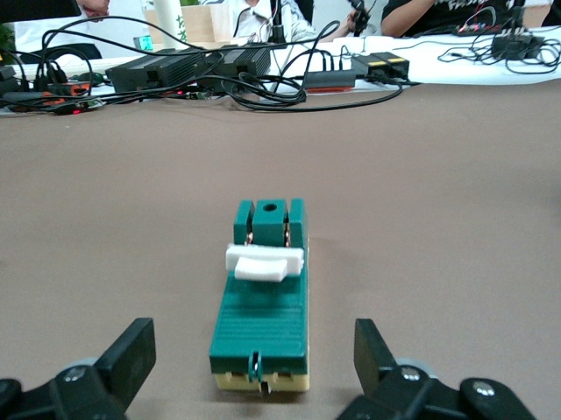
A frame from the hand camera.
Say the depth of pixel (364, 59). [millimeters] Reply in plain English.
Depth: 700 mm.

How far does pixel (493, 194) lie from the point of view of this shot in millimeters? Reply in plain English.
287 mm from the camera.

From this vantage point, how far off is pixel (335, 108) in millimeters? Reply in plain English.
Estimated at 511 mm.

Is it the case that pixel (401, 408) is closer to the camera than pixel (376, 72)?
Yes.

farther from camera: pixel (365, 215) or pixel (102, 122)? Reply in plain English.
I'd go with pixel (102, 122).

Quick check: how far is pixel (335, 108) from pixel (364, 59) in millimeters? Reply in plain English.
Somewhere around 265 mm.

